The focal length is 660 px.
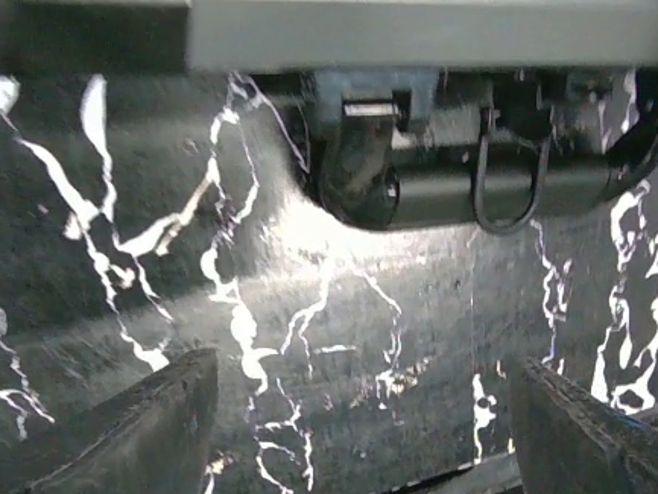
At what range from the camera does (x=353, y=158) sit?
0.20 meters

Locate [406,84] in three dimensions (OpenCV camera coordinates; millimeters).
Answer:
(22, -45, 184)

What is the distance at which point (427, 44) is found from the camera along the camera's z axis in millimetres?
137

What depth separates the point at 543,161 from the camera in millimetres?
228

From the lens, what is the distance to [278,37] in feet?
0.41

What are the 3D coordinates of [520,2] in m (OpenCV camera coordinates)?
(0.039, -0.050, 0.134)

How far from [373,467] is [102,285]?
0.13 meters

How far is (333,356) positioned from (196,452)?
0.410ft

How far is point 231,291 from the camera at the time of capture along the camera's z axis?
0.778ft

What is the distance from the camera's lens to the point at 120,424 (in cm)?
10.0

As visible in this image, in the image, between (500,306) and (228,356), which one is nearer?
(228,356)

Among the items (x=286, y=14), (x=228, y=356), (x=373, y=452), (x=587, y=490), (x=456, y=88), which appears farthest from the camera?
(x=373, y=452)

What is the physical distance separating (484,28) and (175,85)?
0.11 m

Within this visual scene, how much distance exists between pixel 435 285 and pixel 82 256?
0.13 metres

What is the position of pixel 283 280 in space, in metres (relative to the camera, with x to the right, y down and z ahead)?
(-0.016, 0.013, 0.242)

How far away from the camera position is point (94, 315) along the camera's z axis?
22.4 centimetres

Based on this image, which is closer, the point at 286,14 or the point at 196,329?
the point at 286,14

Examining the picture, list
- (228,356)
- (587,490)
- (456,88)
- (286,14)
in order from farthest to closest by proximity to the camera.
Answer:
(228,356)
(456,88)
(286,14)
(587,490)

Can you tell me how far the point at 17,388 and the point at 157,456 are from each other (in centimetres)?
13.7

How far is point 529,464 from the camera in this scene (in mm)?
124

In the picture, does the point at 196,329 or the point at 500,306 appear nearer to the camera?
the point at 196,329

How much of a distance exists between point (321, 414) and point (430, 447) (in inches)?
2.20

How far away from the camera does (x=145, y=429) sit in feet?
0.34
